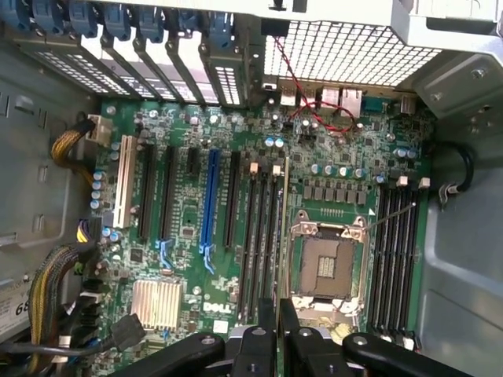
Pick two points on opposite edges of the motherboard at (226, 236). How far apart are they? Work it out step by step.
Physical size: about 30.6 cm
Opposite edges: (102, 238), (424, 233)
Apparent size = sqrt((424 - 102)^2 + (238 - 233)^2) = 322 px
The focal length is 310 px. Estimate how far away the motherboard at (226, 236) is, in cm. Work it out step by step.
Distance = focal length * physical size / apparent size = 310 * 30.6 / 322 = 29.5 cm
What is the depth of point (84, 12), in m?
0.174
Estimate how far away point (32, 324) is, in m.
0.218
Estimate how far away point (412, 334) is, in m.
0.284
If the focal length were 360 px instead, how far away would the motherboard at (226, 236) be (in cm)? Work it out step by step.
Distance = focal length * physical size / apparent size = 360 * 30.6 / 322 = 34.2 cm
